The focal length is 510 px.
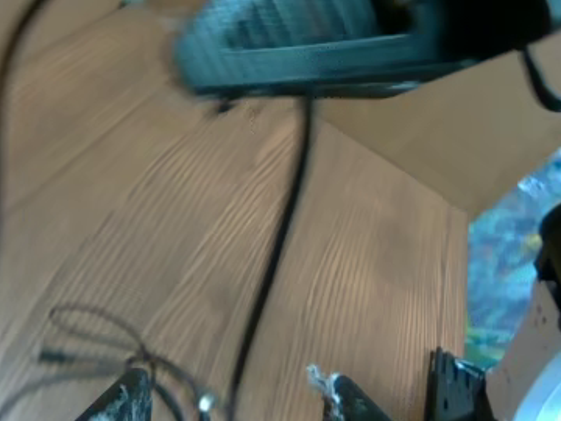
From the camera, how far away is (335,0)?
139 millimetres

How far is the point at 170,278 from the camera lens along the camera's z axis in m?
0.620

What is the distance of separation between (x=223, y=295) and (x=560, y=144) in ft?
2.238

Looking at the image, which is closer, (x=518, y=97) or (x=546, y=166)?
(x=518, y=97)

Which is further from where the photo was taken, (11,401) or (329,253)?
(329,253)

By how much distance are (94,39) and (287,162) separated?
0.395 m

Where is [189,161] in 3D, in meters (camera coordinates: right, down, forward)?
(-0.141, -0.075, 0.772)

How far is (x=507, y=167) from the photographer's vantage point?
0.991 m

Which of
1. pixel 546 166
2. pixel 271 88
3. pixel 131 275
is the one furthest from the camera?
pixel 546 166

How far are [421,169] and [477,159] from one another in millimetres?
105

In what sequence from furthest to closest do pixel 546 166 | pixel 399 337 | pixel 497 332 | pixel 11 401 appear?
1. pixel 497 332
2. pixel 546 166
3. pixel 399 337
4. pixel 11 401

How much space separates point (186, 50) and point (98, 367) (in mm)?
458

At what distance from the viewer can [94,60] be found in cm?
81.8

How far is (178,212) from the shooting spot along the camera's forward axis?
0.693m

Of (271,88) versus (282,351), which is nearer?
(271,88)

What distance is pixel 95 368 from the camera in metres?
0.505

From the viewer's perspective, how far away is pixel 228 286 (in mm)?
655

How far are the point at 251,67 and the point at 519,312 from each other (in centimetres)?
122.2

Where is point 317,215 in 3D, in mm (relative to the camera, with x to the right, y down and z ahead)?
(58, 9, 830)

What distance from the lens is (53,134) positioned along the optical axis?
67.5 centimetres

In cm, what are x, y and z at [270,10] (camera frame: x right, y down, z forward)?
(-0.3, -5.3, 13.5)

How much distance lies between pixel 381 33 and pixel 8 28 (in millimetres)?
688

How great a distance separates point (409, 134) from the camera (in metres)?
1.010
